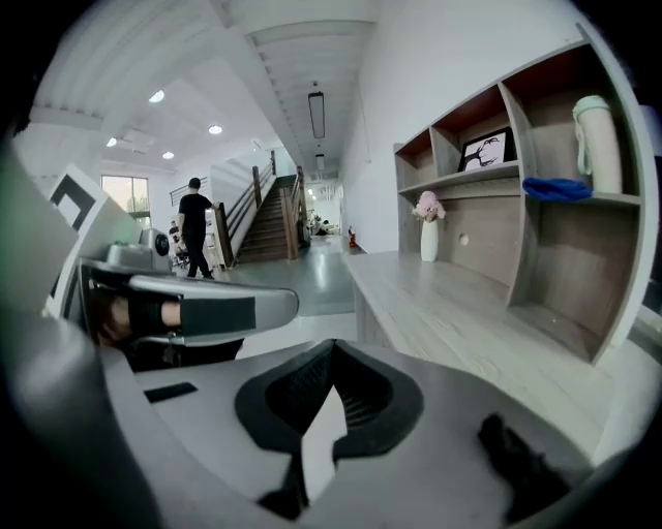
Is it more than 500cm from the camera to the point at <254, 243>? no
Give me the range from the camera to the point at <438, 155>. Use a full sentence. From the lens, the point at <438, 155> is about 43cm away.
Guess how far the point at <289, 184> is from the lens. Use a full sentence. In this image, the depth of the point at <289, 184> is roughly 402cm.
What's the distance to the point at <282, 129> from the camera position? Use a full sentence. The distance from the camera to the point at <282, 129> is 222cm.
Work out which of the point at <226, 260> and the point at <420, 260> is closer to the camera. Use a full sentence. When the point at <226, 260> and the point at <420, 260> are compared by distance to the camera, the closer is the point at <420, 260>.
What is the depth value of the point at <223, 307>? Use a full sentence. The picture puts the point at <223, 307> at a depth of 7cm.
What's the spatial distance between the point at <282, 129> and the point at <254, 243>? Use a full sentence. distance from the point at <282, 129> to the point at <254, 243> is roughly 234cm
